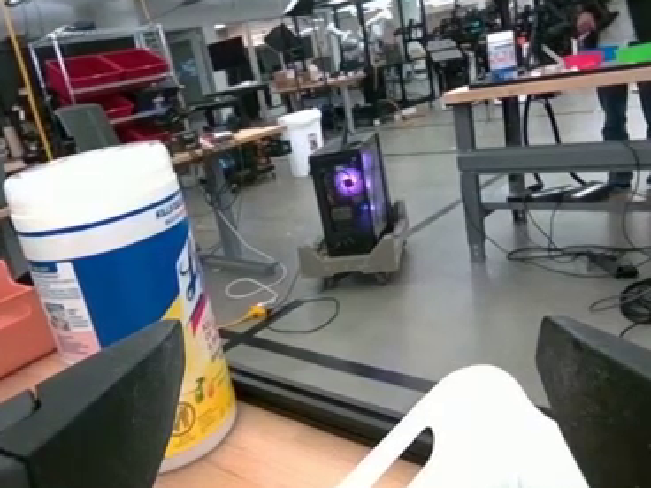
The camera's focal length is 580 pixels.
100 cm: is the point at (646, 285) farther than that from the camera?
yes
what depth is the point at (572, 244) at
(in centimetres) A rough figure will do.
242 cm, roughly.
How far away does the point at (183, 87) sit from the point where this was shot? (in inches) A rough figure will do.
It's about 138 in away.
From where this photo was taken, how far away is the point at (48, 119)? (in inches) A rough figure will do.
The point at (48, 119) sits about 114 in away.
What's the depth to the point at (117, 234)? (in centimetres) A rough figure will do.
I'd estimate 32 cm.
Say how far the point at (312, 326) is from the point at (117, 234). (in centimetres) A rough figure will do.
approx 183 cm
